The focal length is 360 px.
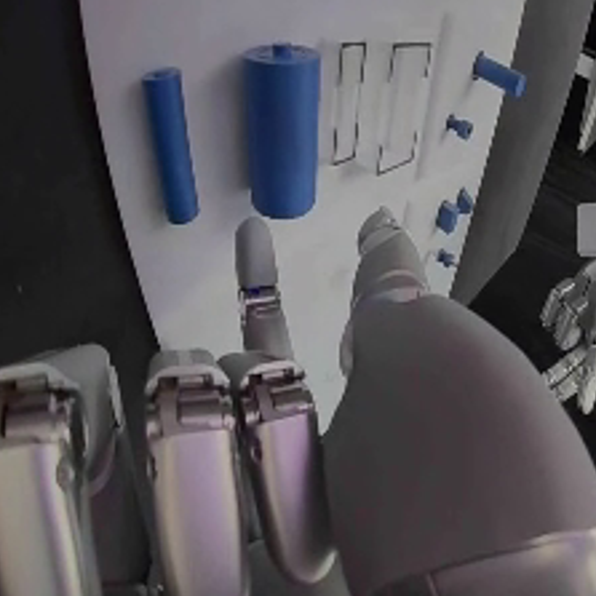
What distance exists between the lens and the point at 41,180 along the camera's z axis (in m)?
0.12

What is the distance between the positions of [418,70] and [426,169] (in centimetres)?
9.7

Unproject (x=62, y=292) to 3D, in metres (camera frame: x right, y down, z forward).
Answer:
(-0.103, -0.003, 0.140)

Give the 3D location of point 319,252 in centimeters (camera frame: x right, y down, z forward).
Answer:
(1.4, -2.5, 24.3)

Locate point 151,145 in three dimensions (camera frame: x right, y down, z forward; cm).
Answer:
(-6.1, -5.0, 13.7)

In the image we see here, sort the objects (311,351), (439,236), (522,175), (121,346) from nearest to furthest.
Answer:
(121,346), (311,351), (439,236), (522,175)

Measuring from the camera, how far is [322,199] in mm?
222

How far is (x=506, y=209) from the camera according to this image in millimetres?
541

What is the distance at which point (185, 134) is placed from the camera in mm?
132

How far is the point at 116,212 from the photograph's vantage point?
14.3 cm

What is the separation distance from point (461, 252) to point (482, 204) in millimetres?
62

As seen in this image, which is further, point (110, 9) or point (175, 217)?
point (175, 217)

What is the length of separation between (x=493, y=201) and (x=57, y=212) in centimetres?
52.2

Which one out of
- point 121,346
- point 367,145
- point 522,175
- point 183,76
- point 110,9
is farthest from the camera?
point 522,175

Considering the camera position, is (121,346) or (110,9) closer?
(110,9)

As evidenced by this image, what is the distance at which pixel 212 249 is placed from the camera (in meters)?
0.18

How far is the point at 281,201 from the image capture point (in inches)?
6.46

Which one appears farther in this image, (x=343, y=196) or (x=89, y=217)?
(x=343, y=196)

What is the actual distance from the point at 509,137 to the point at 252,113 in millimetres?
415

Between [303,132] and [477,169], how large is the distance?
305mm

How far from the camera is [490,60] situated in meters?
0.25

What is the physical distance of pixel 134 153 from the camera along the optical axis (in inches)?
5.29

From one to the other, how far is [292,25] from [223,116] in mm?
49
